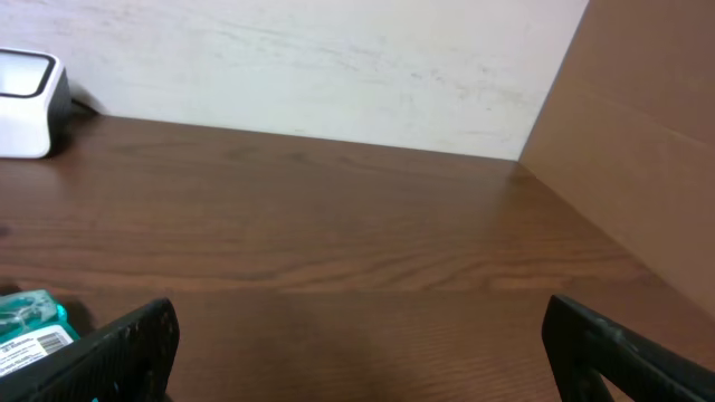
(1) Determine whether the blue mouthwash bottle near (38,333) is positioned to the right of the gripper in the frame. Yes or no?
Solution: no
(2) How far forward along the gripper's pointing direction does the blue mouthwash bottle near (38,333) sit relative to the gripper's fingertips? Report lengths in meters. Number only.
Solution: 0.082
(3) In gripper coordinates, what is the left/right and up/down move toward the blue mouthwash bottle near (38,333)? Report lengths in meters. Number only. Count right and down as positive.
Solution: -0.181, 0.084
